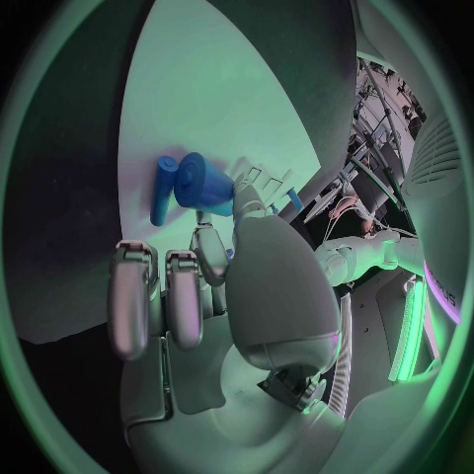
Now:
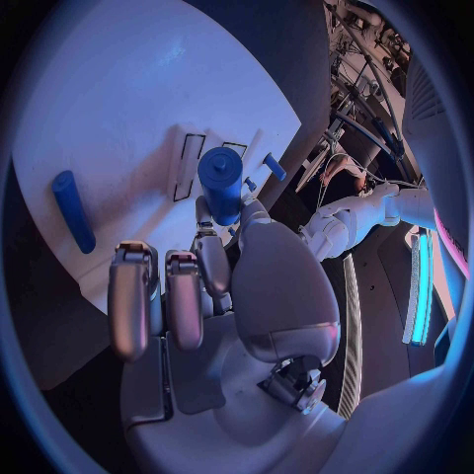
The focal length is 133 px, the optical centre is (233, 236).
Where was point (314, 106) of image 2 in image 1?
[333, 152]
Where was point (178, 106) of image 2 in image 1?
[250, 145]
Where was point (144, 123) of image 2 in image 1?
[229, 150]
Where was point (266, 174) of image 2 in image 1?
[286, 201]
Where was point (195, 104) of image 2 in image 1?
[259, 146]
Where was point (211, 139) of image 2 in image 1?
[264, 174]
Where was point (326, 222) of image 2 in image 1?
[329, 254]
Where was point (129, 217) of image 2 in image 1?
[191, 210]
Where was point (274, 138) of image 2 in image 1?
[298, 176]
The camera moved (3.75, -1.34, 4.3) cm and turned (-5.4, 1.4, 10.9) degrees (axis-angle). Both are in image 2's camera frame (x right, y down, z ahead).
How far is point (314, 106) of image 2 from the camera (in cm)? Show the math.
Match in image 1: (333, 152)
Lens distortion: too large to triangulate
Depth by eye ≈ 22.0 cm
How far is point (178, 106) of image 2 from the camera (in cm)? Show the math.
Match in image 1: (250, 145)
Lens distortion: too large to triangulate
Depth by eye ≈ 7.0 cm
